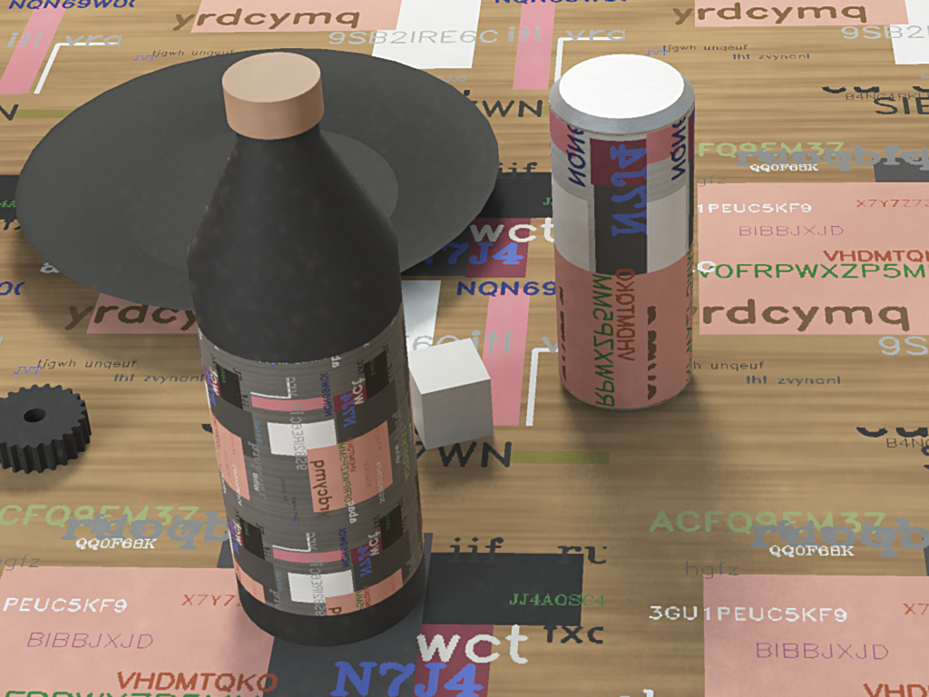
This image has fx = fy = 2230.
(1) When you look at this photo, can you tell me which of the two, the bottle at [307, 371] or the gear at [42, 428], is positioned farther away from the camera that took it?
Solution: The gear
(2) the depth at the cube at [450, 394]?
Solution: Approximately 85.0 cm
(3) Out of the point at [511, 141] and the can at [623, 230], which is closer in?
Solution: The can at [623, 230]
(4) How far is the point at [324, 244] from me, looking through this camera?
Solution: Approximately 69.1 cm
